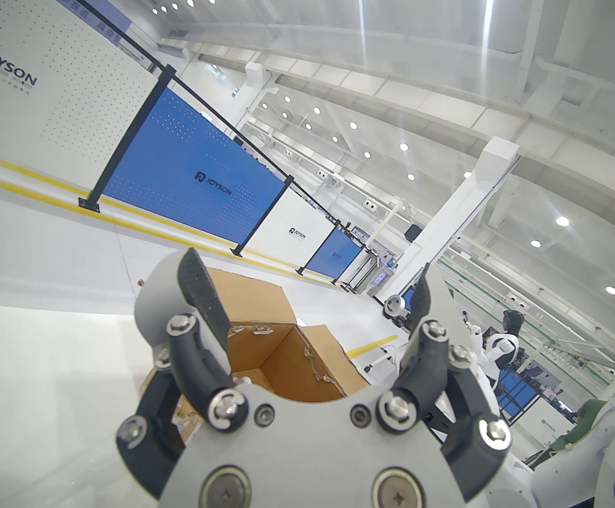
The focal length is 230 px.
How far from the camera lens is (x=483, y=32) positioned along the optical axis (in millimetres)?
4573

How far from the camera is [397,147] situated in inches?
329.46

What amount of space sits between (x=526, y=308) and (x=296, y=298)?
8.812m

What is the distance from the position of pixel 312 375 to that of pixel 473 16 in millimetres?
7517

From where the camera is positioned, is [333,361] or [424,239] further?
[424,239]

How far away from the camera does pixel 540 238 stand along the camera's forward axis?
23.073ft

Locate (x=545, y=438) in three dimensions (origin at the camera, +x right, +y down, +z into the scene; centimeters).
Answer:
(508.2, 403.8, 435.3)

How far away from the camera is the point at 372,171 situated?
29.976ft

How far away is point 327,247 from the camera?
4.080m

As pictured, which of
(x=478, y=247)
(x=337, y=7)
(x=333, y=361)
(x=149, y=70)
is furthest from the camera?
(x=478, y=247)

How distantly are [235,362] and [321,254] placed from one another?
3627 mm

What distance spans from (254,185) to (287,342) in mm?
2154

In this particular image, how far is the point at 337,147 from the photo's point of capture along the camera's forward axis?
9.334 metres

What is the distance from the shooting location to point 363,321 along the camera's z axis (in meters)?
4.358

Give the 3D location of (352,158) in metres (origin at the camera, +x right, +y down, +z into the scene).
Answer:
(1.614, -3.954, 9.393)

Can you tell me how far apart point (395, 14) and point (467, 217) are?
560.5cm

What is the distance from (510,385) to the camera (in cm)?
524.7

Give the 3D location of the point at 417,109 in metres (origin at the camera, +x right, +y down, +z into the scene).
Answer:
(3.190, -4.441, 6.884)

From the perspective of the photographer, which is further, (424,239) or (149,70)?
(424,239)

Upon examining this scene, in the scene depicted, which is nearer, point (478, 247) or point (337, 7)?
point (337, 7)

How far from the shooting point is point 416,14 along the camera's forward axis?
505.7cm

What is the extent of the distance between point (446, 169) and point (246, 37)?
9049mm

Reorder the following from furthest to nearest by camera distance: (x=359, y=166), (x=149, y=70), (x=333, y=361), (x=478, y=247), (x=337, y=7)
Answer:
(x=359, y=166) > (x=478, y=247) > (x=337, y=7) > (x=149, y=70) > (x=333, y=361)
